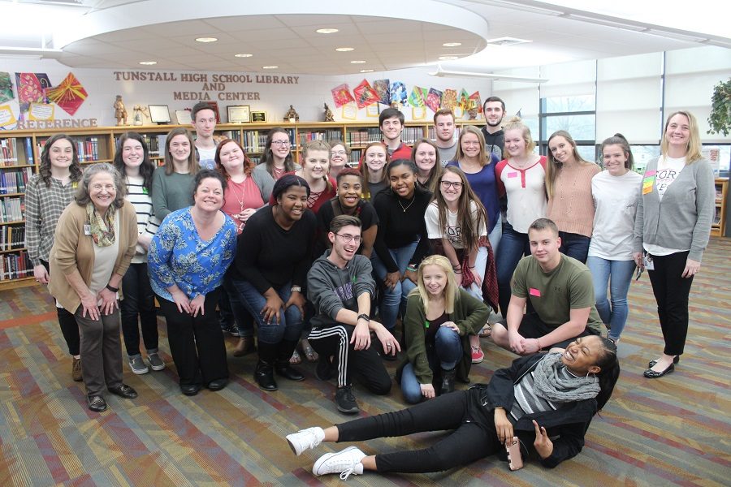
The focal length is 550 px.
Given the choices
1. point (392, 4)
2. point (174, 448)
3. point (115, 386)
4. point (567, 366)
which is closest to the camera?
point (567, 366)

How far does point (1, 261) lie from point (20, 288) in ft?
1.16

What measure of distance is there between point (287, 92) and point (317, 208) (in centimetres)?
540

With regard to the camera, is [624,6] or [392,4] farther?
[624,6]

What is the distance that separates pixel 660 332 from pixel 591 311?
158cm

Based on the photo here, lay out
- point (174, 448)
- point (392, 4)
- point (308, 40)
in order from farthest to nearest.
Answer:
1. point (308, 40)
2. point (392, 4)
3. point (174, 448)

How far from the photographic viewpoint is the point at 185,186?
11.8 feet

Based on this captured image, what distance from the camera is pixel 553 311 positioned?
2947mm

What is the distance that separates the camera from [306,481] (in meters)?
2.38

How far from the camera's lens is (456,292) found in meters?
3.19

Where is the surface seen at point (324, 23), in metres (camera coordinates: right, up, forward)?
(-0.33, 1.75, 4.41)

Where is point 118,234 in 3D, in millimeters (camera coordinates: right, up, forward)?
(-1366, 52, 3059)

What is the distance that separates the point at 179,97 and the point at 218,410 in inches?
222

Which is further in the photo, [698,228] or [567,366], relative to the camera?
[698,228]

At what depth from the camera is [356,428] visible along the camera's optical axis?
2418 mm

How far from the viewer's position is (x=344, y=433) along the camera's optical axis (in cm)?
241

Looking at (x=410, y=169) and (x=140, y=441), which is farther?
(x=410, y=169)

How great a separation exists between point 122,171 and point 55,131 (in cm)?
362

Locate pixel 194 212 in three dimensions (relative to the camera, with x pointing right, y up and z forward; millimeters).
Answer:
(-972, 178, 3148)

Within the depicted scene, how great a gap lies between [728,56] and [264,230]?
315 inches

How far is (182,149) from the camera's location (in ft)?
11.8

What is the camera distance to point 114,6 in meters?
4.34

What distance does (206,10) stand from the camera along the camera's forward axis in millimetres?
4016
